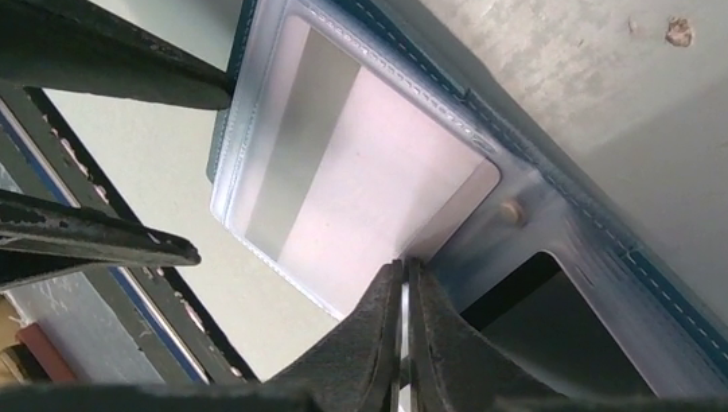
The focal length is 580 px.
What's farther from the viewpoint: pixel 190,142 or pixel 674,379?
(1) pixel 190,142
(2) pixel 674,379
(1) pixel 190,142
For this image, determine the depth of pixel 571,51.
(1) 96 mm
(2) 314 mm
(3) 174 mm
(1) 96 mm
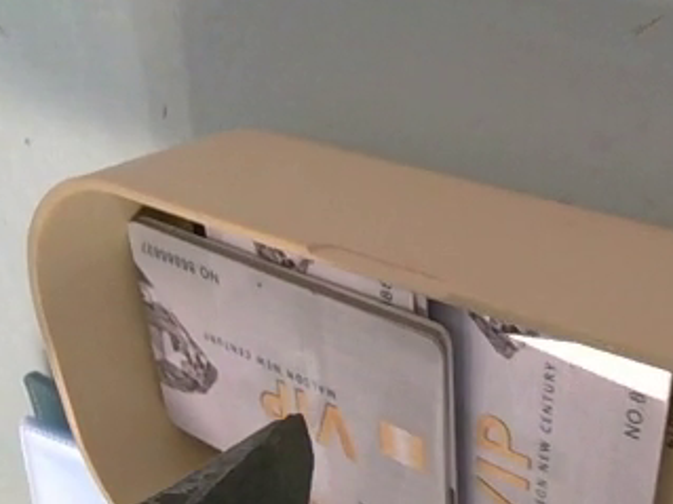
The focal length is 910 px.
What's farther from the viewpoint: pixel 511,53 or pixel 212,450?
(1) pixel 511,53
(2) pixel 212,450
(2) pixel 212,450
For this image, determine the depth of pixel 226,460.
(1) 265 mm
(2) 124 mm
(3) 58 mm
(2) 124 mm
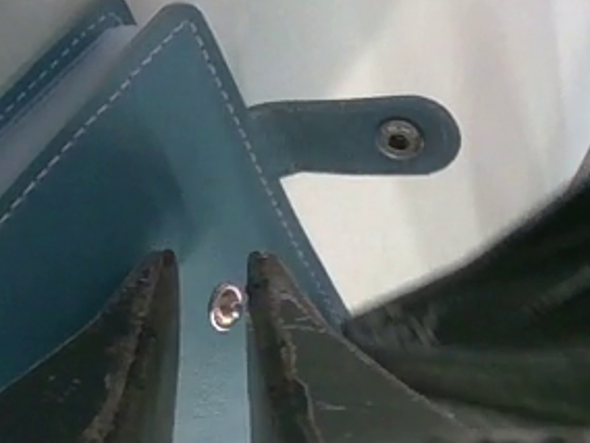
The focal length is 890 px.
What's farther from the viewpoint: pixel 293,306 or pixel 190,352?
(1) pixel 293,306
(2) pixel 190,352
(2) pixel 190,352
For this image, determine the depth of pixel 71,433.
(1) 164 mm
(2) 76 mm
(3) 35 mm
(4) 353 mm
(2) 76 mm
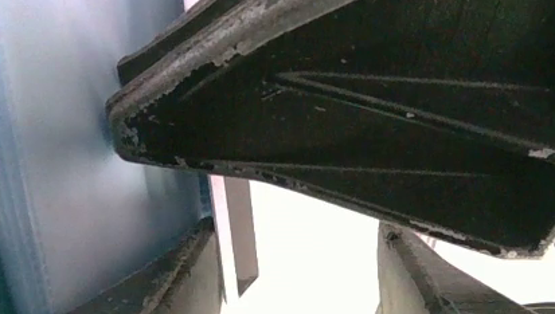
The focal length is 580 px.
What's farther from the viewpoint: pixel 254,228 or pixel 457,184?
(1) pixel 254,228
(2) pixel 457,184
(1) pixel 254,228
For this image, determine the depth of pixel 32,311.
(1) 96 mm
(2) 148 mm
(1) 96 mm
